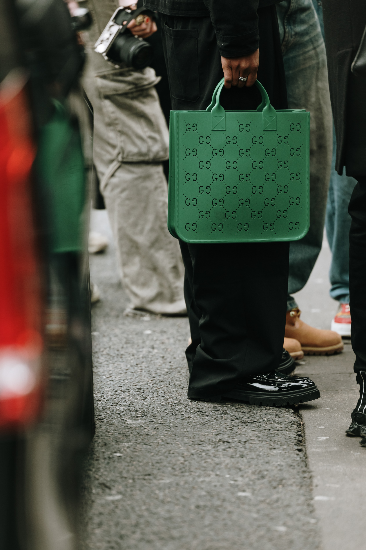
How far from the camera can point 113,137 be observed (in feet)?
22.7

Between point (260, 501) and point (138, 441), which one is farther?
point (138, 441)

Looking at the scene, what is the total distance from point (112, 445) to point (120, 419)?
0.41 meters

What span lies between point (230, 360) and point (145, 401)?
346mm

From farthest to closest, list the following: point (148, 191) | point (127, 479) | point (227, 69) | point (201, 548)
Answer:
1. point (148, 191)
2. point (227, 69)
3. point (127, 479)
4. point (201, 548)

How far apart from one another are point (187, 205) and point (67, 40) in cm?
178

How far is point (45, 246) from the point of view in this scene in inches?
77.9

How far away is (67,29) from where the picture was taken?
233cm

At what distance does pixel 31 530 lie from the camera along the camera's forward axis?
75.4 inches

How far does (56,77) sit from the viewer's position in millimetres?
2201

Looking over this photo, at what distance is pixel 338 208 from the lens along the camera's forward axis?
20.7 feet

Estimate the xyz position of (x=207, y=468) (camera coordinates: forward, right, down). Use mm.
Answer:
(3451, 63, 502)

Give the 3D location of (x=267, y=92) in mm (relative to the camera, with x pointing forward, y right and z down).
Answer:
(4227, 269, -578)

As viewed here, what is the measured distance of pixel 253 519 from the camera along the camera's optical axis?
2943mm

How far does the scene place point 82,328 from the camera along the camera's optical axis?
2.45 meters

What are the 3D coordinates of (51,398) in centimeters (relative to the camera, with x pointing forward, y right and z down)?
(212, -21, 20)

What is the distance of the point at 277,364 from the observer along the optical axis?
177 inches

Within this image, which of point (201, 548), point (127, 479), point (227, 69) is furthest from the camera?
point (227, 69)

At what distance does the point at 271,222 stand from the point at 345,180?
2109 mm

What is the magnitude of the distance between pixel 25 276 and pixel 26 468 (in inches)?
11.3

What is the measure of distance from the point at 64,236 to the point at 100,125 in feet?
15.7

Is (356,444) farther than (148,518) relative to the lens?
Yes

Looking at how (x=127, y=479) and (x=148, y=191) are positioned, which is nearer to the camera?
(x=127, y=479)
